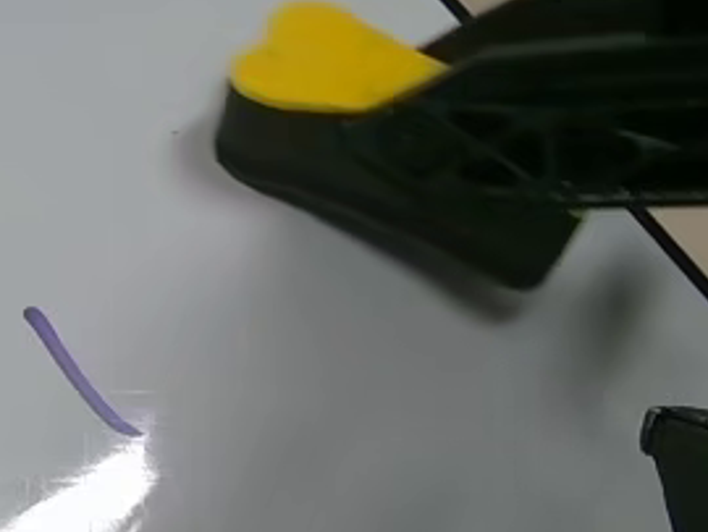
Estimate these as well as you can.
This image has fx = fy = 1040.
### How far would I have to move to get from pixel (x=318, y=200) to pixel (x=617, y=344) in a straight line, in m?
Estimated: 0.073 m.

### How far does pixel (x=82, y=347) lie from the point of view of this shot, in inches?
Somewhere near 6.4 in.

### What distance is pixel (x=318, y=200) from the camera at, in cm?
About 19.9 cm from the camera.

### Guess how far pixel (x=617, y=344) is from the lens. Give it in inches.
Pixel (x=617, y=344) sits about 8.8 in away.

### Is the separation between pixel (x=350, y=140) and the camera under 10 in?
yes

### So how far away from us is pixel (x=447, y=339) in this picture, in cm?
20.2 cm from the camera.

